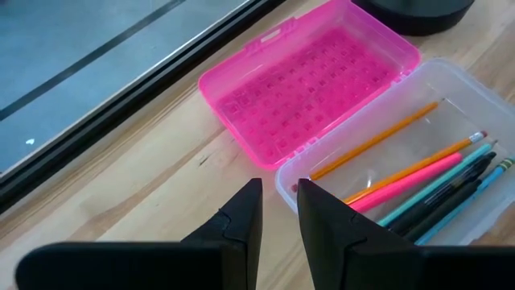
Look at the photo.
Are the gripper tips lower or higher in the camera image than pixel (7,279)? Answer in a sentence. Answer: The gripper tips are higher in the camera image.
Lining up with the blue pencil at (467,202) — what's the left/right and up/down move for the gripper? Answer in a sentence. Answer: To point right at the blue pencil at (467,202), I need to shift 17.7 centimeters to the right and 7.1 centimeters down.
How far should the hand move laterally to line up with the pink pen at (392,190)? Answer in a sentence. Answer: With respect to the gripper tips, the lateral displacement of the pink pen at (392,190) is 11.1 centimeters to the right.
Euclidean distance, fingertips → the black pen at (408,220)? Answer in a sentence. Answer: From the end effector fingertips to the black pen at (408,220) it is 17.6 centimeters.
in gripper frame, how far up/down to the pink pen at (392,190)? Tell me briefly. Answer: Shift 6.3 centimeters down.
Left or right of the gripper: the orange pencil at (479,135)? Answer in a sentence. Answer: Horizontally, the orange pencil at (479,135) is offset from the gripper to the right.
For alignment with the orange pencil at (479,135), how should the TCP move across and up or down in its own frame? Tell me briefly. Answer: Move 21.1 centimeters to the right and 2.3 centimeters down.
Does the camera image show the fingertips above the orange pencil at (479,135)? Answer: No.
